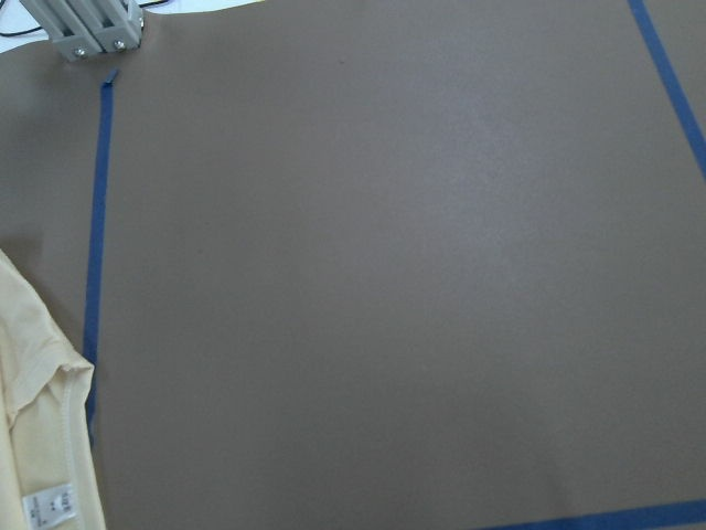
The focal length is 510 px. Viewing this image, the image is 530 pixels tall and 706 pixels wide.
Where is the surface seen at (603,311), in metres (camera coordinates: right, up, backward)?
(0.141, -0.027, -0.289)

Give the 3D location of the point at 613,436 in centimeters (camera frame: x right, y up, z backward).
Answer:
(13.5, -9.0, -26.5)

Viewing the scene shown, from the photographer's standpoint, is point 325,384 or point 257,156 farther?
point 257,156

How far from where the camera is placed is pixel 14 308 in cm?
33.6

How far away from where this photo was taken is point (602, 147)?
12.84 inches

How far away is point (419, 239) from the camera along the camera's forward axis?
320mm

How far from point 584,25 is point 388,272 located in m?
0.230

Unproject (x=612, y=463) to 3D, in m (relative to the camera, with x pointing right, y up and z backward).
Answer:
(0.132, -0.102, -0.261)

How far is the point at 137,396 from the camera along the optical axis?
1.012ft

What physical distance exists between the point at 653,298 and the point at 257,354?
0.230 meters

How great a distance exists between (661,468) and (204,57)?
40.7cm

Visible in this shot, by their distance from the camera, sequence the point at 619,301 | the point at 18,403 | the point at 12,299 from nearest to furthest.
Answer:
the point at 619,301, the point at 18,403, the point at 12,299

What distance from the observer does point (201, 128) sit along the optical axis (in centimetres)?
37.6

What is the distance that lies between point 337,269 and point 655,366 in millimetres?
186

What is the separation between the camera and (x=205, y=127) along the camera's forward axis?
37.6 cm

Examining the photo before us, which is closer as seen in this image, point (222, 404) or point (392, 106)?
point (222, 404)

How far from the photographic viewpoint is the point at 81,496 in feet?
0.939

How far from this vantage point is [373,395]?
0.288 metres

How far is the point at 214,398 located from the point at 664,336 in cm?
25.6

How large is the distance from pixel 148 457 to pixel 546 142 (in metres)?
0.312

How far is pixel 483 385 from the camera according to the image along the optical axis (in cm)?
28.3

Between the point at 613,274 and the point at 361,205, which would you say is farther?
the point at 361,205

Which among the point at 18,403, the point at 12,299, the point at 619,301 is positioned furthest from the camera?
the point at 12,299
